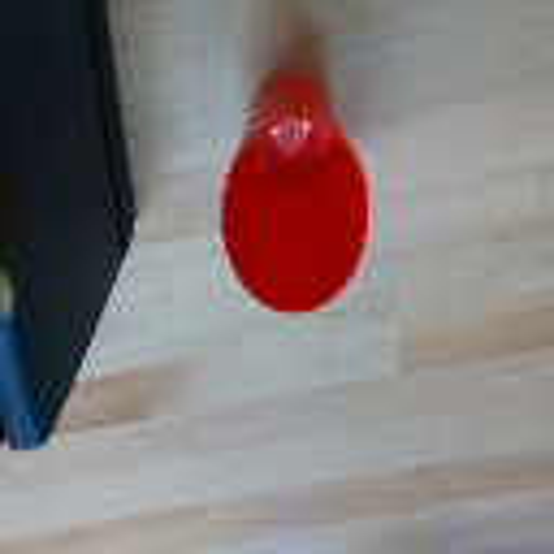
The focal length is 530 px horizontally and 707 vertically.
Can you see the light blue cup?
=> nope
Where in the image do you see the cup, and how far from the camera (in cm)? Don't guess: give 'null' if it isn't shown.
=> [296, 205], 31.7 cm
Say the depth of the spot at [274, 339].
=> 36.1 cm
